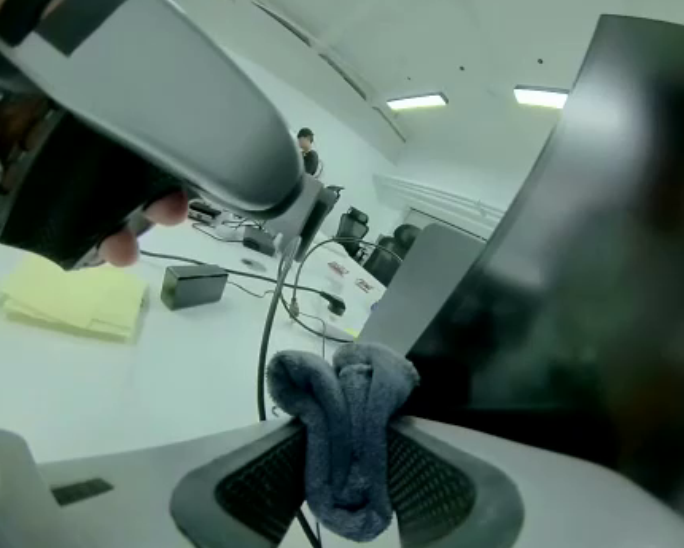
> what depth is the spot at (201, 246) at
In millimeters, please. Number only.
523
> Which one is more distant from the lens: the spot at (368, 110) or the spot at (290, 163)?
spot at (368, 110)
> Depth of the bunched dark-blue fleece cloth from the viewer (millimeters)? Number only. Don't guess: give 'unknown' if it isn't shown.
83
